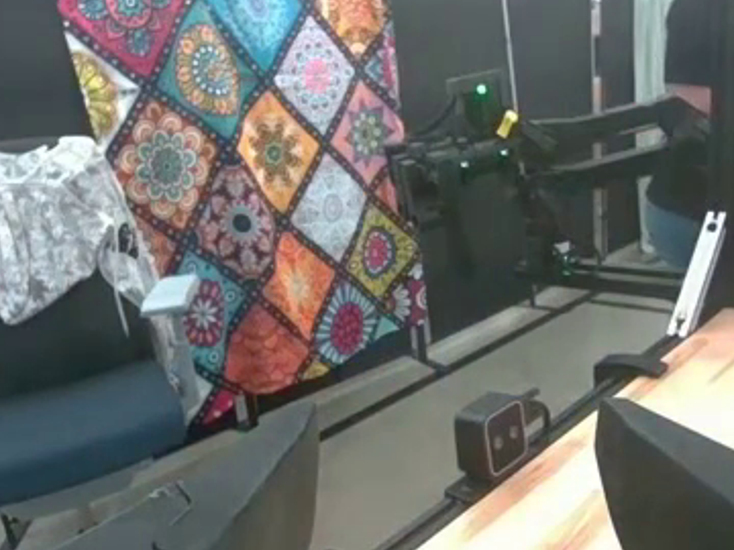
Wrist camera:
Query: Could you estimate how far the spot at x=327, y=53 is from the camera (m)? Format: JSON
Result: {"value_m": 2.32}
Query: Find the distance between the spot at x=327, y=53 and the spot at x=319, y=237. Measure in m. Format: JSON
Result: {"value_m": 0.63}
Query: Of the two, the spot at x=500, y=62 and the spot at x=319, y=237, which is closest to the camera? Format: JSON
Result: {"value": "spot at x=319, y=237"}
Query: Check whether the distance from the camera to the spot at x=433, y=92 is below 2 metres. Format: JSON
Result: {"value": false}
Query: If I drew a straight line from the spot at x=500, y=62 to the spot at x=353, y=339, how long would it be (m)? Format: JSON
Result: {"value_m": 1.45}
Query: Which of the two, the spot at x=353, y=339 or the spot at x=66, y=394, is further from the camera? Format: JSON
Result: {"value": "spot at x=353, y=339"}
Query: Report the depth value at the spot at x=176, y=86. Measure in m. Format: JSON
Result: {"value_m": 2.01}
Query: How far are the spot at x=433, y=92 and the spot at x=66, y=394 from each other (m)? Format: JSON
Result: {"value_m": 1.79}
